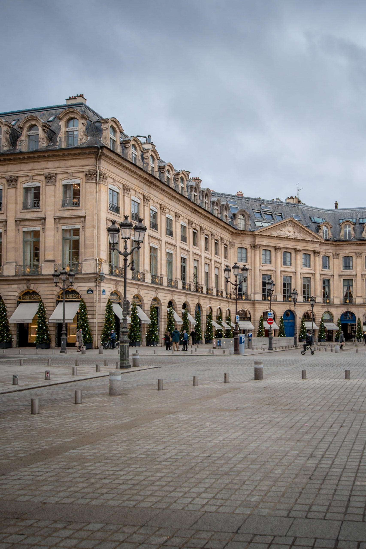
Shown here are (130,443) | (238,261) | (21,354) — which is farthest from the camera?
(238,261)

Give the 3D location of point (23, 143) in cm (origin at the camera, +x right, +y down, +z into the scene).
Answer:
(-1303, -1070, 4541)

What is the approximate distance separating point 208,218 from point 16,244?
93.9ft

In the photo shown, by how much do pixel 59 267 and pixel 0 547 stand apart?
3944 centimetres

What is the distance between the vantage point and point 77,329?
42719 millimetres

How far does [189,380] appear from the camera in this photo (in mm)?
19156

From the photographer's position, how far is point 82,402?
45.1ft

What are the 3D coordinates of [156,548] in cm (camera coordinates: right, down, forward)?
(-23, 238, 482)

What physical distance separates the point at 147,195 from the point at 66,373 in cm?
3149

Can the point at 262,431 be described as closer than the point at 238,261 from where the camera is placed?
Yes

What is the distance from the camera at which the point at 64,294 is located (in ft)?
130

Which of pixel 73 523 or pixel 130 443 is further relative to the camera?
pixel 130 443

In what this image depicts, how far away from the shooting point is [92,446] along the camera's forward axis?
884cm

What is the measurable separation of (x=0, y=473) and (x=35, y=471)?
452 millimetres

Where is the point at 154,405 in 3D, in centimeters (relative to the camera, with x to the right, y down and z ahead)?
(-67, 308, 1309)

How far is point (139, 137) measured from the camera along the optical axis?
59.9m

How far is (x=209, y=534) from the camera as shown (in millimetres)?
5117

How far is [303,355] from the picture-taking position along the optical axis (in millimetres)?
37094

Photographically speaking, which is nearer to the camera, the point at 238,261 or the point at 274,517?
the point at 274,517

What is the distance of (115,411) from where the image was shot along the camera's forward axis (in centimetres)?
1235

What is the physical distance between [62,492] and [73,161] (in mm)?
39753

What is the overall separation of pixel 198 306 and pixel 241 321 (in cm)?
1679

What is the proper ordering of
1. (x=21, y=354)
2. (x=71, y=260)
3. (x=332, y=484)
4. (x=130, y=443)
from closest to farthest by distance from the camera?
(x=332, y=484), (x=130, y=443), (x=21, y=354), (x=71, y=260)
